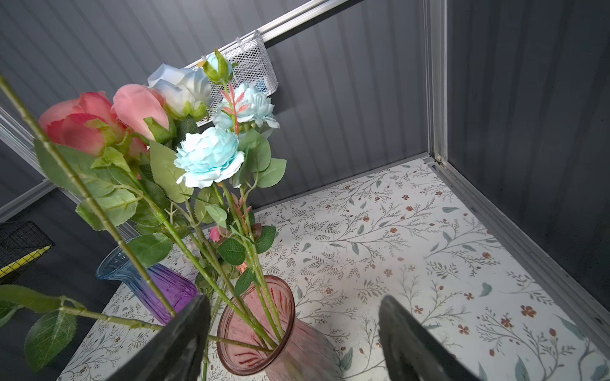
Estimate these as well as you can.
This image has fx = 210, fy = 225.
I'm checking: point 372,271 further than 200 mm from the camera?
yes
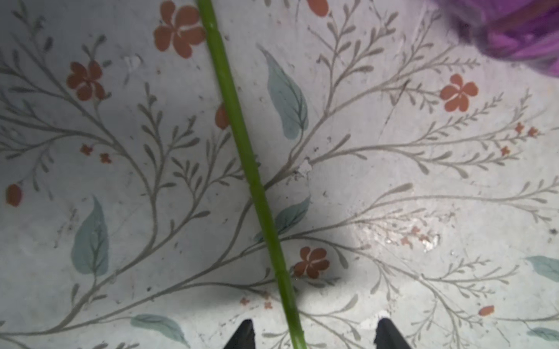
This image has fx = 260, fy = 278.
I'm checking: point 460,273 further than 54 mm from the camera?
yes
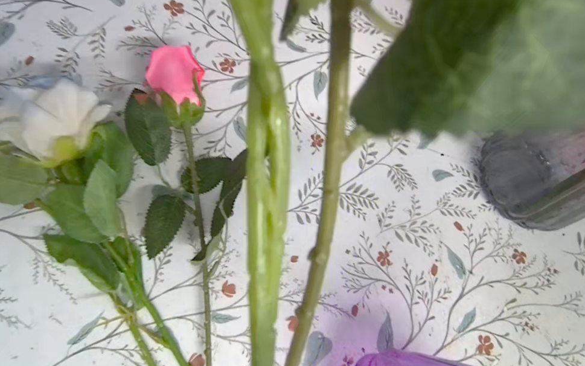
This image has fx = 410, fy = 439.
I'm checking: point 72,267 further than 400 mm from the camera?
no
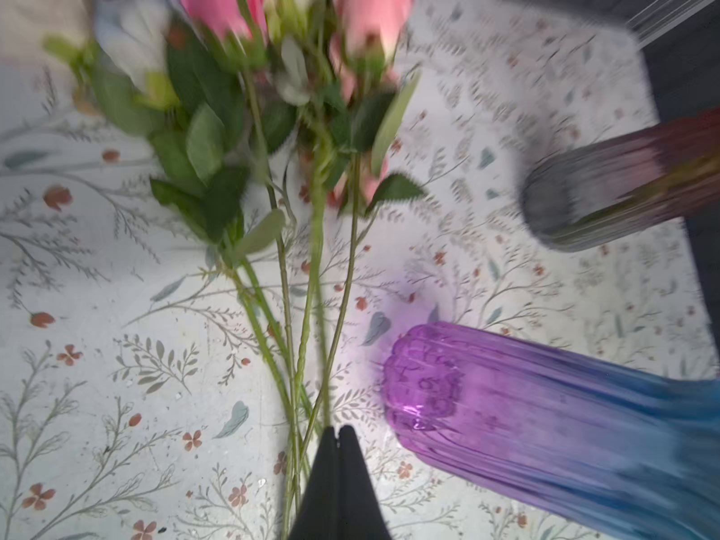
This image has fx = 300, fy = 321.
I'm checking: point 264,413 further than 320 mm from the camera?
no
